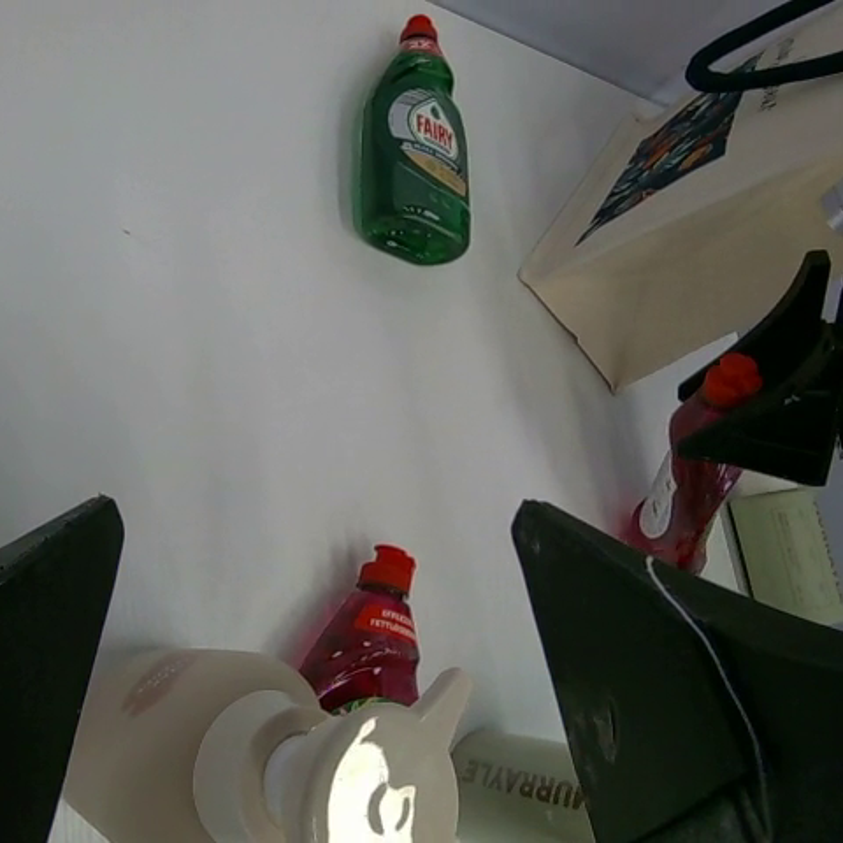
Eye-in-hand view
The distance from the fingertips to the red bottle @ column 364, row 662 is 23 cm.
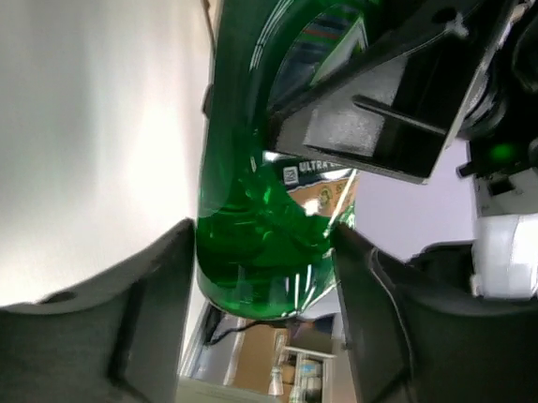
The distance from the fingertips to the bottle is 8 cm.
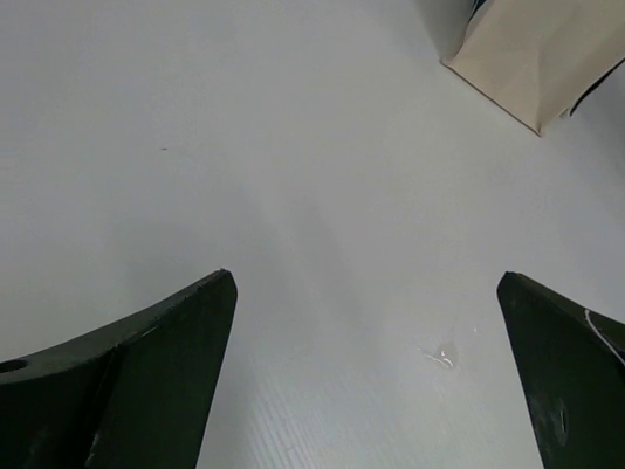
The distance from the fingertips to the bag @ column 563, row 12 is 42 cm.
